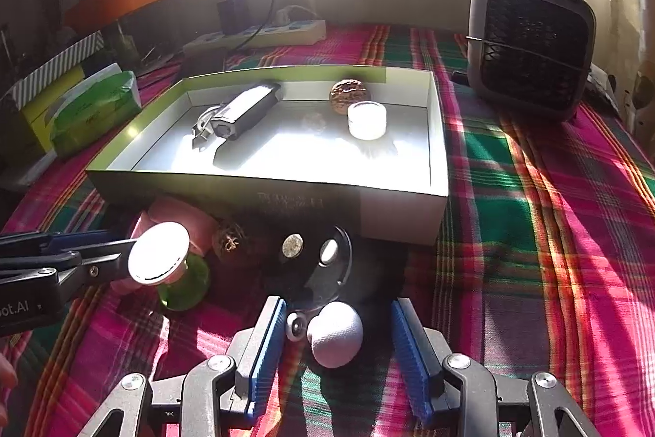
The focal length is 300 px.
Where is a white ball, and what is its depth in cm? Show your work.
Position in the image: (336, 330)
Edge pixels: (314, 356), (357, 313)
Size in pixels = √((357 - 314)² + (356 - 313)²) = 61 px
Actual size ≈ 2.2 cm
Depth = focal length · actual size / size in pixels = 300 · 2.2 / 61 = 10.8 cm
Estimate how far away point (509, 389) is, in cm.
6.6
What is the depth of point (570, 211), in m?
0.15
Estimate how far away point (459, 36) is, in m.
0.41
